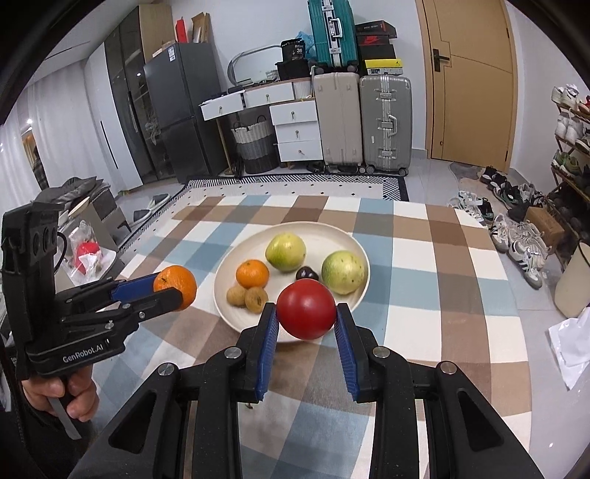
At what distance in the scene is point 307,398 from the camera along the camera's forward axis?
197 mm

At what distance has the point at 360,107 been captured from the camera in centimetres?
138.4

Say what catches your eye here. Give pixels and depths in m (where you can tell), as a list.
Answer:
- small tangerine (252, 273): 0.293 m
- dark plum (307, 273)
- red tomato (306, 308): 0.114 m

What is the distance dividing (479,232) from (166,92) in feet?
8.44

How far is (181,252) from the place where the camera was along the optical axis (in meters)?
0.41

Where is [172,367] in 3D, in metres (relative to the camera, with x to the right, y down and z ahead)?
(-0.047, 0.040, 0.063)

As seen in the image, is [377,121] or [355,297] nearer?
[355,297]

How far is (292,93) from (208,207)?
1.44m

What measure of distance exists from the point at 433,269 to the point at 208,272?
14.12 inches

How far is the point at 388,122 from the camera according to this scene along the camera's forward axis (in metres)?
1.37

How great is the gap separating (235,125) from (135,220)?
1358 millimetres

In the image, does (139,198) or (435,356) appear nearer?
(435,356)

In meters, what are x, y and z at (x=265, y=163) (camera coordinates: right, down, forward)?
(-0.375, -0.857, 1.978)

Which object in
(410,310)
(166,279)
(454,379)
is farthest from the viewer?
(410,310)

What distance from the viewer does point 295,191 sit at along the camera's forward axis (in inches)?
63.99

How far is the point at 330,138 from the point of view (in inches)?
63.92

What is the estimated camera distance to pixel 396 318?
252 millimetres

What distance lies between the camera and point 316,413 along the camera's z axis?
18.4cm
